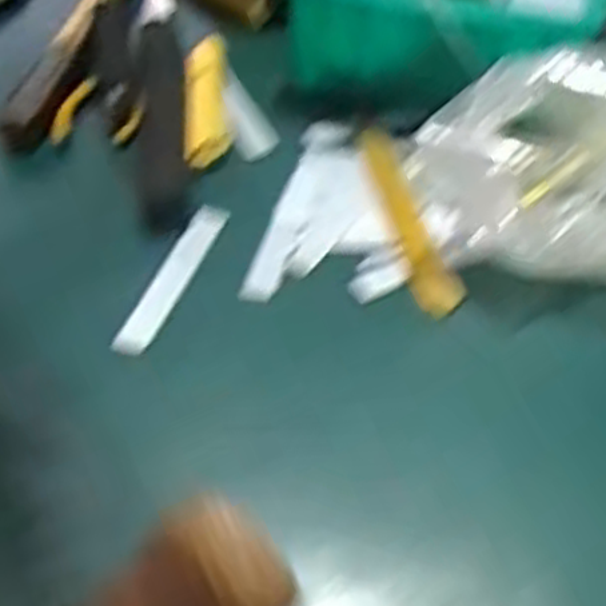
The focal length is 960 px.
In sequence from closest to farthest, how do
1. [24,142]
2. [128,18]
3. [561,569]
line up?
1. [561,569]
2. [24,142]
3. [128,18]

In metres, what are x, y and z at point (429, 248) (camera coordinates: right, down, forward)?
(0.063, -0.027, 0.487)

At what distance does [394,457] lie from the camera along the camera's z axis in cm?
44.1

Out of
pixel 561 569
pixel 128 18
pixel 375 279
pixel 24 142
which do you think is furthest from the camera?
pixel 128 18

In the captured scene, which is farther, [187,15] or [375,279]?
[187,15]

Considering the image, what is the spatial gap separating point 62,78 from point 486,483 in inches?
13.06

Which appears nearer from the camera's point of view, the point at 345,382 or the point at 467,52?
the point at 345,382

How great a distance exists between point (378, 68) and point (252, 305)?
0.575 ft

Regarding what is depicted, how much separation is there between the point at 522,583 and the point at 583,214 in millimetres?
192

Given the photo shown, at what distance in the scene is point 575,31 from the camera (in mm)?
516

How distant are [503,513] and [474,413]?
0.159ft

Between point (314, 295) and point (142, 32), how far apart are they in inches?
8.90

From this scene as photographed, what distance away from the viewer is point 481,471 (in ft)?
1.46

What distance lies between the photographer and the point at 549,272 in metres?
0.47

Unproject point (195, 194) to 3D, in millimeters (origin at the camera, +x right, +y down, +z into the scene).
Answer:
(-57, -57, 512)

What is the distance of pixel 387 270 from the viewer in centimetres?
48.1

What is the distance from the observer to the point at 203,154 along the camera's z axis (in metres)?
0.53

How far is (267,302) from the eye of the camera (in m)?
0.47

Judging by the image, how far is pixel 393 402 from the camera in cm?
44.6

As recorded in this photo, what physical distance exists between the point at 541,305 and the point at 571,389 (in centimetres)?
4.3

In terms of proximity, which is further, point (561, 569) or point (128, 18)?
point (128, 18)

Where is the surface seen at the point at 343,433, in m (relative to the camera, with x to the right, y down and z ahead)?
(0.019, 0.060, 0.440)

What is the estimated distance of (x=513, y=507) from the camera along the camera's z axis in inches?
17.30
